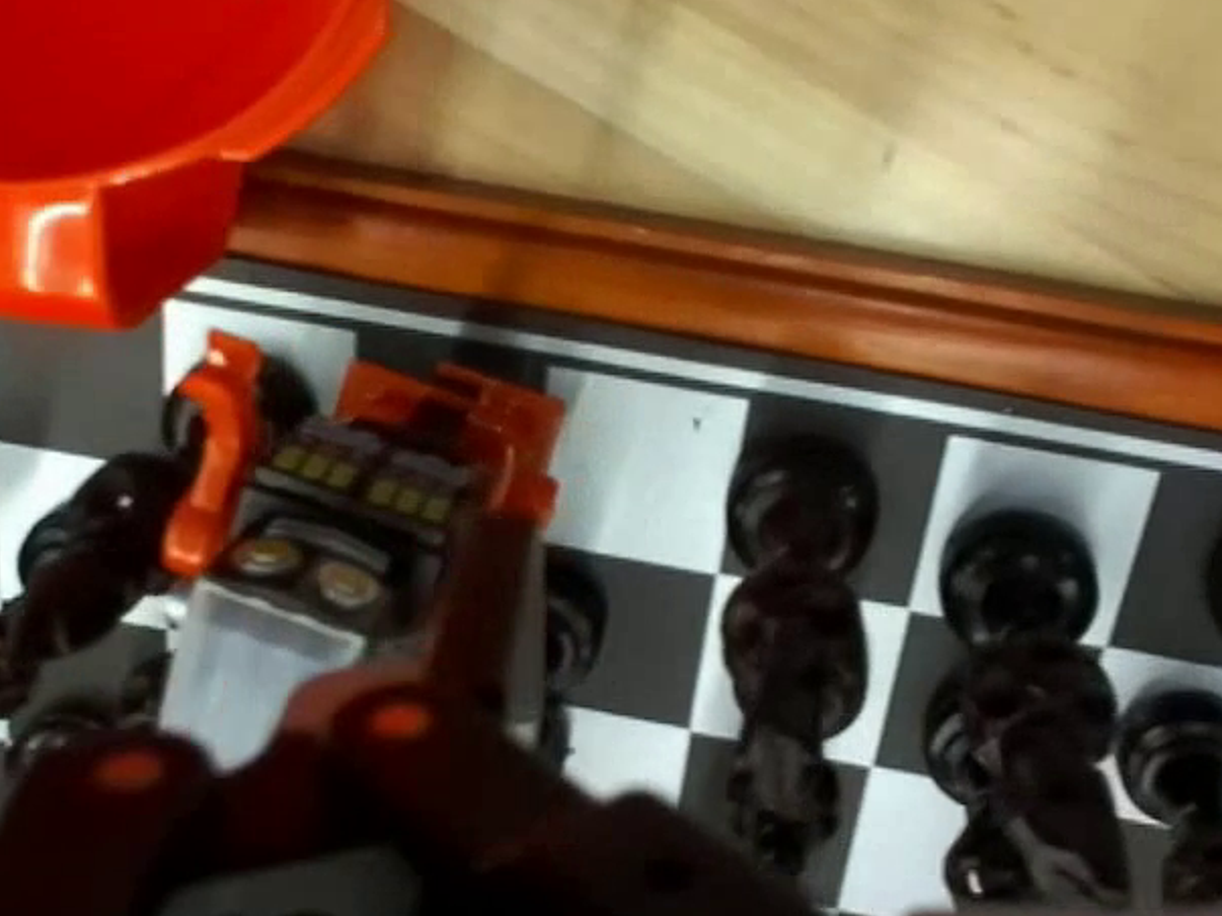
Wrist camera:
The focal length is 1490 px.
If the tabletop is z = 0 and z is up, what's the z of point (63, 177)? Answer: 81 millimeters
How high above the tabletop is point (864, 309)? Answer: 16 millimeters
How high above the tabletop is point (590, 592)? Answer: 22 millimeters
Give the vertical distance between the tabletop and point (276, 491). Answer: 85 millimeters
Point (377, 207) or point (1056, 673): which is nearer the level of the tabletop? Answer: Point (377, 207)
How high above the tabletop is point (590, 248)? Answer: 16 millimeters
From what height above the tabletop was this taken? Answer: 284 millimeters
